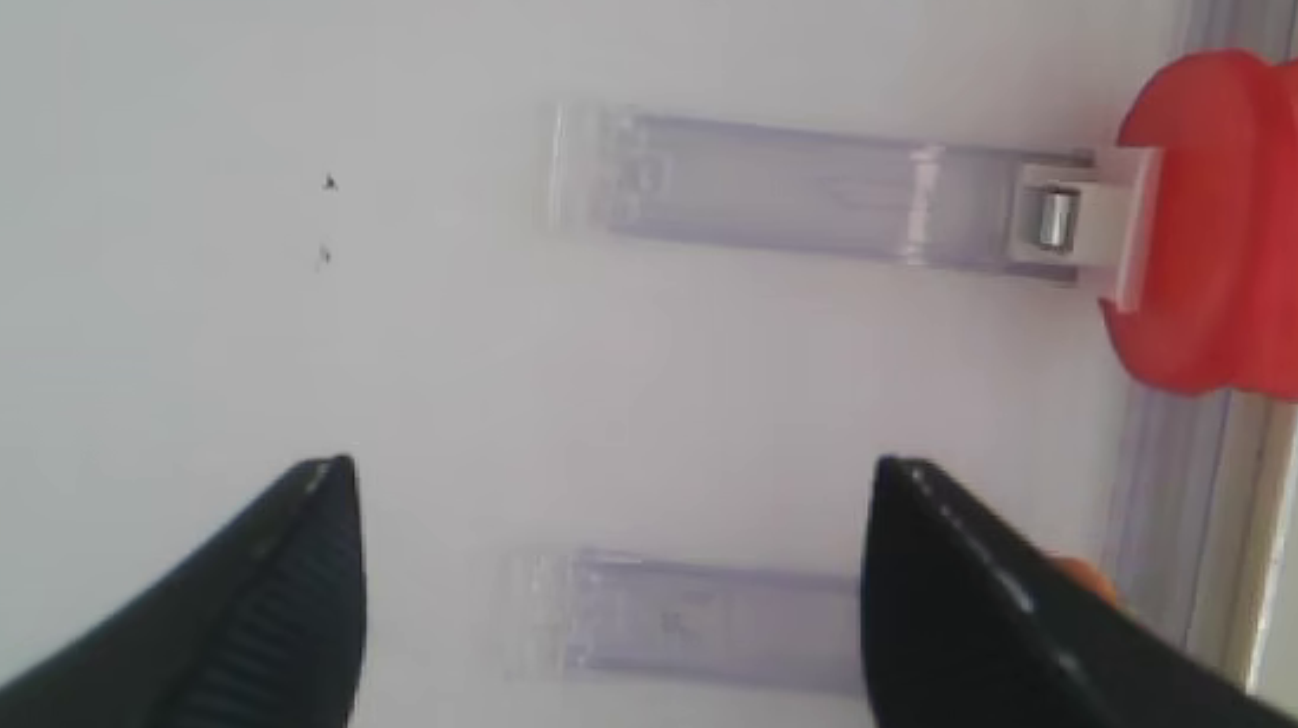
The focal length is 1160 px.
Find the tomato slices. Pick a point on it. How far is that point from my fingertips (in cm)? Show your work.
Where the fingertips would meet: at (617, 502), depth ≈ 12.1 cm
Tomato slices: at (1247, 228), depth ≈ 23.9 cm
Forward = object depth − fingertip depth = 23.9 − 12.1 = 11.8 cm
Right of the fingertips ≈ 13.0 cm
Down from the fingertips ≈ -2.9 cm
Total distance = √(forward² + right² + down²) = √(11.8² + 13.0² + (-2.9)²) = 17.8 cm
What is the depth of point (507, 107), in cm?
31.9
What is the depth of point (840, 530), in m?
0.331
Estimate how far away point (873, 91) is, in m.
0.317
